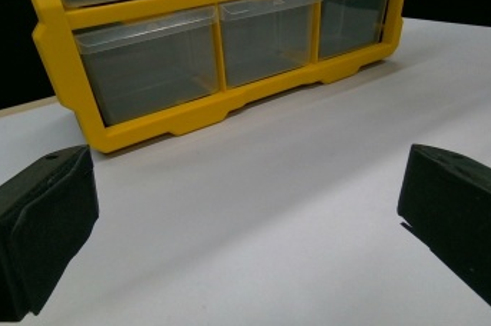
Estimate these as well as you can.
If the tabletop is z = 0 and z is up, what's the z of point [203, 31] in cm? 8.8 cm
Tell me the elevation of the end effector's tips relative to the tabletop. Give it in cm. 8.3 cm
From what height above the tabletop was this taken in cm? 14.7 cm
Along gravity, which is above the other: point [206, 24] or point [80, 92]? Point [206, 24]
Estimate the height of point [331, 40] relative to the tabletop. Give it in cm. 4.8 cm
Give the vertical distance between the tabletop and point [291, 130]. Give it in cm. 0.0 cm
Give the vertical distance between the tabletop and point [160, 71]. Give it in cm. 6.2 cm
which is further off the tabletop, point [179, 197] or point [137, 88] Point [137, 88]
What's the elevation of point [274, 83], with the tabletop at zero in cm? 2.1 cm
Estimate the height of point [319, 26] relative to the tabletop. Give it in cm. 6.8 cm
